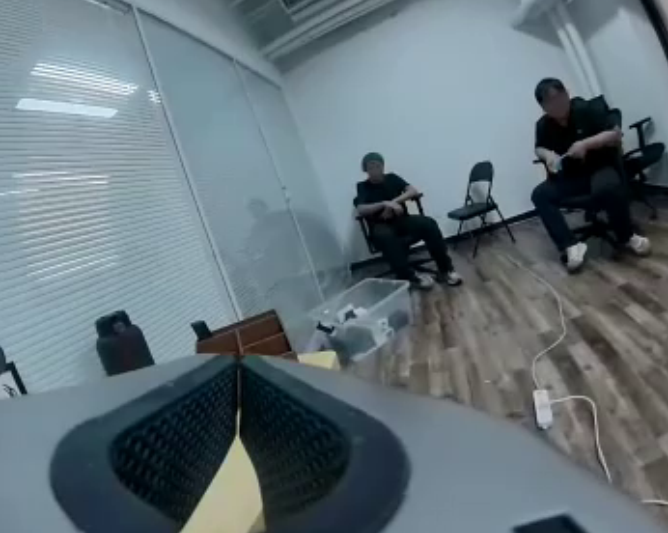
> For this image, determine the depth of the point at (419, 45). Use feet.
Looks like 8.8 feet.
> The point at (263, 95) vs the point at (456, 99): is the first one nearer the camera? Answer yes or no.
Yes.
> What depth does the camera see the point at (257, 437) at in feet?
Roughly 0.3 feet.
> Estimate how far from the lens the point at (400, 163) is. Use feet.
Roughly 10.1 feet.
